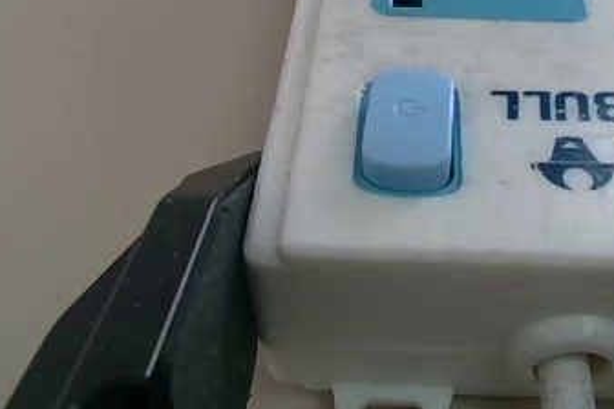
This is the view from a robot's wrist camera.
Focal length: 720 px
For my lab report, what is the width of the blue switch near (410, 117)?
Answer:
1.2 cm.
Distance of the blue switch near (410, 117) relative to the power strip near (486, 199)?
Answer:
1.4 cm.
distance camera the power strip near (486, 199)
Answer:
8.3 cm.
